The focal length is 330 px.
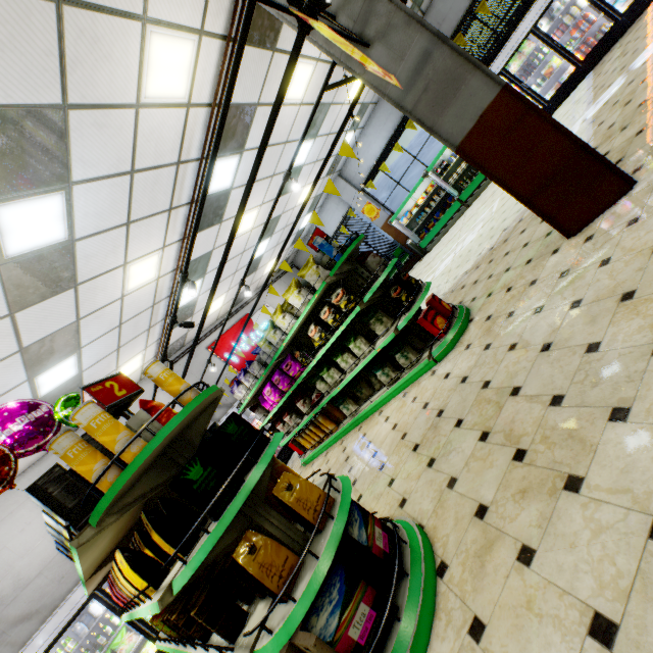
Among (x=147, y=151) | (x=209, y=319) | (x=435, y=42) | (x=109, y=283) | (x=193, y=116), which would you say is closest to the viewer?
(x=435, y=42)

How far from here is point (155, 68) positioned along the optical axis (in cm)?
390

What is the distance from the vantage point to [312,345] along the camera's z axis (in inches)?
238

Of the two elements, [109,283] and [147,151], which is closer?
[147,151]

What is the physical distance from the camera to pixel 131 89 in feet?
12.5

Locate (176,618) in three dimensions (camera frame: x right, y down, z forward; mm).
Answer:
(-1208, 2347, 2621)

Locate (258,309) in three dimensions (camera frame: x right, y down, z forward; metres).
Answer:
(-2.91, -0.72, 14.01)

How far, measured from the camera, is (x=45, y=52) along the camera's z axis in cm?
292

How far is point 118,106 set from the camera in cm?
382

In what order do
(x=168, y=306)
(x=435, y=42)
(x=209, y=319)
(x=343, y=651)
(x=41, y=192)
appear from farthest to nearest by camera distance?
(x=209, y=319), (x=168, y=306), (x=41, y=192), (x=435, y=42), (x=343, y=651)

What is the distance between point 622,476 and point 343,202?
1443cm

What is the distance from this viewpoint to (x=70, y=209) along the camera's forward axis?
415cm

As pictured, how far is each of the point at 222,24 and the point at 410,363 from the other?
17.0ft

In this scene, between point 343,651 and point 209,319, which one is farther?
point 209,319

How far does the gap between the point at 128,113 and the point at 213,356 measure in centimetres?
859

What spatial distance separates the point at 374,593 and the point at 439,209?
42.0 feet

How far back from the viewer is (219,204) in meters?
7.19

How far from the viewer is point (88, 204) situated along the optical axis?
432 centimetres

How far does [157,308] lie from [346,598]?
754cm

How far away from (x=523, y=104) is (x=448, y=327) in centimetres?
256

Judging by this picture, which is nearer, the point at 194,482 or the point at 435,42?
the point at 194,482

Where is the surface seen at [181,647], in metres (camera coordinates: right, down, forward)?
(-1.43, 3.16, 3.22)

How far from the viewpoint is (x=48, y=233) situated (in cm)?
410
